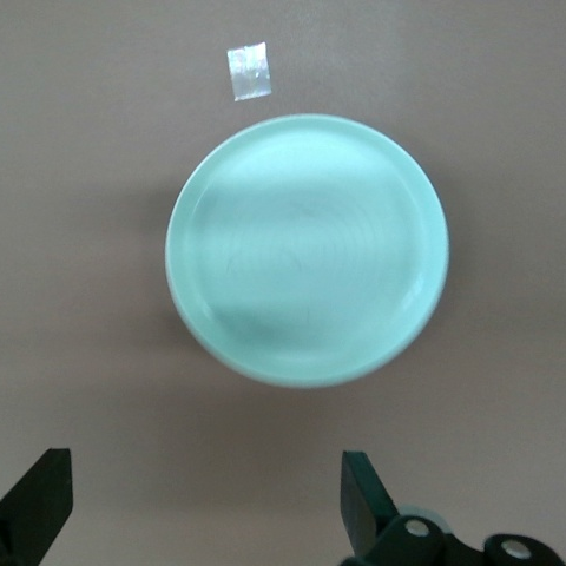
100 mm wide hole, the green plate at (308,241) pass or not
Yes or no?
No.
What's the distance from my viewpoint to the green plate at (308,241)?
30.0 cm.
